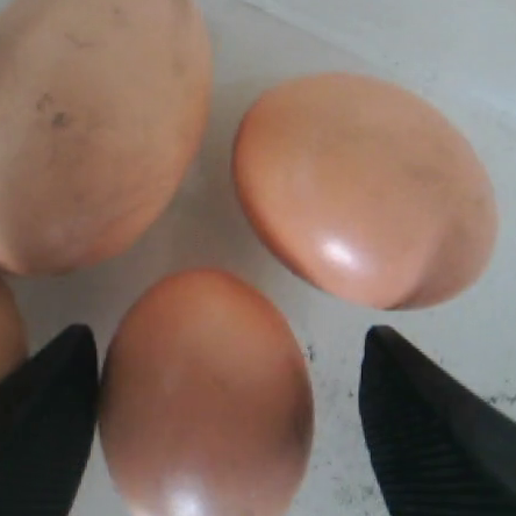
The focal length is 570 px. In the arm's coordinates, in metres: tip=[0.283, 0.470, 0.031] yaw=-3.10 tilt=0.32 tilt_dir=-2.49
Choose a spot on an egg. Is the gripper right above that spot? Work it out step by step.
Egg: pixel (206, 425)
Going straight down, the gripper lands at: (231, 364)
Error right in the image ≈ -0.011 m
Error up in the image ≈ 0.001 m
Image right, in the arm's axes = (cos(yaw), sin(yaw)) = (cos(-3.10), sin(-3.10)) = (-0.999, -0.042)
Image up, in the arm's axes = (-sin(yaw), cos(yaw)) = (0.042, -0.999)
Move = error right × image right + error up × image up = -0.011 × (-0.999, -0.042) + 0.001 × (0.042, -0.999) = (0.011, -0.001) m
New position = tip + move = (0.283, 0.470) + (0.011, -0.001) = (0.294, 0.469) m
Distance to move = √(0.011² + (-0.001)²) = 0.011 m
Lined up (within 0.02 m)? 0.011 < 0.02, so yes
